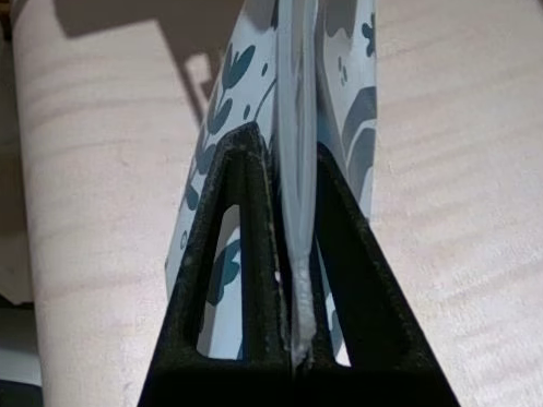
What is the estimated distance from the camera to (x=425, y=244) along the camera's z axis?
0.239 metres

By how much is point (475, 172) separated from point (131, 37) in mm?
140

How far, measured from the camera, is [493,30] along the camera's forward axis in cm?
27.9

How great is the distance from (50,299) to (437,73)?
0.163 meters

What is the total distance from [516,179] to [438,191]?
0.027 meters

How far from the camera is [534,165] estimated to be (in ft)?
0.831

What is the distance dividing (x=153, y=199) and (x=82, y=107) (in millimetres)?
50

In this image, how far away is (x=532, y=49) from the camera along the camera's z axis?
0.902 ft

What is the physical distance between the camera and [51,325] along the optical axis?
23.5 centimetres

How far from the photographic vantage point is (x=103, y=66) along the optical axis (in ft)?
0.885

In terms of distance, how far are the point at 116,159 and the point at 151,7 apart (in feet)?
0.235

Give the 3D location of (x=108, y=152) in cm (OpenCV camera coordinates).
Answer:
(-5.9, -1.9, 25.3)

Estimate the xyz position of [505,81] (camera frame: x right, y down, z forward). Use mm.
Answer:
(86, -46, 269)

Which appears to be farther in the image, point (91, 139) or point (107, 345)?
point (91, 139)

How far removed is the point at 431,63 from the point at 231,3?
0.082 m

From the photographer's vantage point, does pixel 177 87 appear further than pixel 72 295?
Yes

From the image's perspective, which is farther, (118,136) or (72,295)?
(118,136)

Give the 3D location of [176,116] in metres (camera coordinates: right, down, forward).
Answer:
(-0.035, -0.032, 0.260)

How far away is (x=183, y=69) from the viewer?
0.268m

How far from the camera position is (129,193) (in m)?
0.246

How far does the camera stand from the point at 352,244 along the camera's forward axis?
0.325 feet
